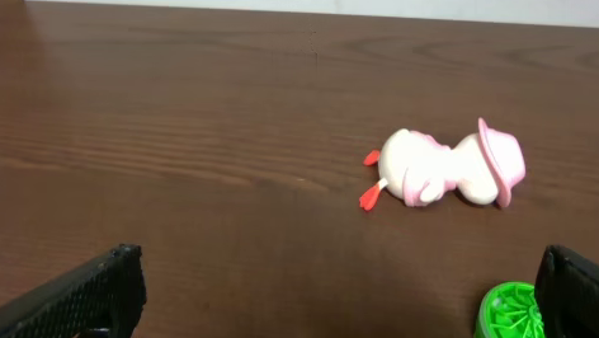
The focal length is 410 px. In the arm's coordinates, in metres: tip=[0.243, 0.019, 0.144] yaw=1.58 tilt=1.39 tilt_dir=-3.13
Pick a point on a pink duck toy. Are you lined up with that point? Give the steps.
Pink duck toy: at (425, 169)
Spot straight below the gripper: below the picture
Gap right in the picture ≈ 0.068 m
Gap up in the picture ≈ 0.162 m
Picture right, in the arm's axes = (cos(yaw), sin(yaw)) = (cos(1.58), sin(1.58)) = (-0.009, 1.000)
Picture up, in the arm's axes = (-sin(yaw), cos(yaw)) = (-1.000, -0.009)
Move = gap right * picture right + gap up * picture up = 0.068 * (-0.009, 1.000) + 0.162 * (-1.000, -0.009) = (-0.163, 0.067) m
Goal = tip + move = (0.243, 0.019) + (-0.163, 0.067) = (0.080, 0.086) m
Length of the move = sqrt((-0.163)^2 + 0.067^2) = 0.176 m
Lined up (within 0.02 m)? 0.176 >= 0.02, so no
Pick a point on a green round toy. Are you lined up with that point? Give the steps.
Green round toy: at (510, 322)
Spot straight below the gripper: below the picture
Gap right in the picture ≈ 0.099 m
Gap up in the picture ≈ 0.056 m
Picture right, in the arm's axes = (cos(yaw), sin(yaw)) = (cos(1.58), sin(1.58)) = (-0.009, 1.000)
Picture up, in the arm's axes = (-sin(yaw), cos(yaw)) = (-1.000, -0.009)
Move = gap right * picture right + gap up * picture up = 0.099 * (-0.009, 1.000) + 0.056 * (-1.000, -0.009) = (-0.057, 0.098) m
Goal = tip + move = (0.243, 0.019) + (-0.057, 0.098) = (0.186, 0.117) m
Length of the move = sqrt((-0.057)^2 + 0.098^2) = 0.113 m
Lined up (within 0.02 m)? 0.113 >= 0.02, so no
